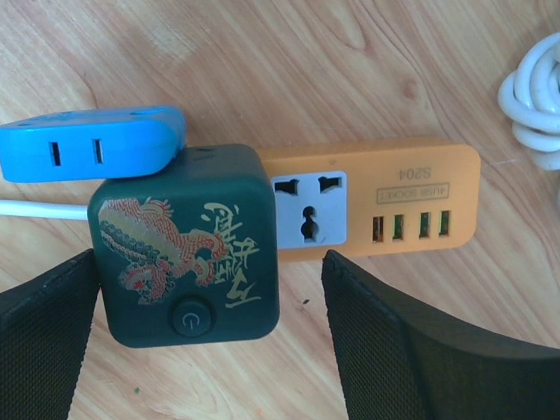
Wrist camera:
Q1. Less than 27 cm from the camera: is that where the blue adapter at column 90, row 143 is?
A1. Yes

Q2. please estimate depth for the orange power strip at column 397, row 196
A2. 20.2 cm

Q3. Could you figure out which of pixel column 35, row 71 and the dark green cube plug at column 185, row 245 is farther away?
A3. Pixel column 35, row 71

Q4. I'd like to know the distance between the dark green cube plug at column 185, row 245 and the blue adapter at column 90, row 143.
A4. 4.1 cm

